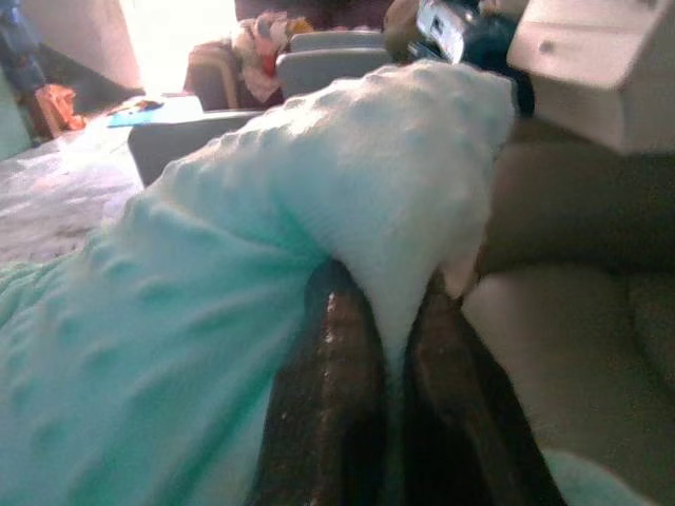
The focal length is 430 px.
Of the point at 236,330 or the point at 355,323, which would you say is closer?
the point at 355,323

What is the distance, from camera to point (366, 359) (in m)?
0.06

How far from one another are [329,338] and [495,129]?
11.3 cm

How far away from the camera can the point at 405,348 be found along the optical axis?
6.9cm

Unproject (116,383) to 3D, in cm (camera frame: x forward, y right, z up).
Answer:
(8.8, -4.6, -2.9)

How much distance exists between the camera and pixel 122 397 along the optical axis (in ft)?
0.28

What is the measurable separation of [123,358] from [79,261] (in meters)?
0.05

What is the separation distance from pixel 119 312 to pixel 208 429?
0.132 feet

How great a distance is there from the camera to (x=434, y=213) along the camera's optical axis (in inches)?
3.12

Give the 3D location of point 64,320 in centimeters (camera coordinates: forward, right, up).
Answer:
(10.6, -6.8, -1.9)

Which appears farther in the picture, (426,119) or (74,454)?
(426,119)

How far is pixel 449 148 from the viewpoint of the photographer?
9.8 cm

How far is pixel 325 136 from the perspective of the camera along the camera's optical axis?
0.10 metres

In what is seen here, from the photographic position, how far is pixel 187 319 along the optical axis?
9.7cm

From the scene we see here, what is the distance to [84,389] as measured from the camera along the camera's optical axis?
8.9 centimetres

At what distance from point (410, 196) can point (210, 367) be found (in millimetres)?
54

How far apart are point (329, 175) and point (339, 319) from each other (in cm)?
3.6

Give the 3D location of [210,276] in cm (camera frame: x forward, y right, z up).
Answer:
(10.4, -3.1, -0.8)

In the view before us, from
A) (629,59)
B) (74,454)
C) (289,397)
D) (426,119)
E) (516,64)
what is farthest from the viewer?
(516,64)

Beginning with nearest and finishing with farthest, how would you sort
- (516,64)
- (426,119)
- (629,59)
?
(426,119), (629,59), (516,64)

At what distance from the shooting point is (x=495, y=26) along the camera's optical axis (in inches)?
42.69

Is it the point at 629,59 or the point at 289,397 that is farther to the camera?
the point at 629,59
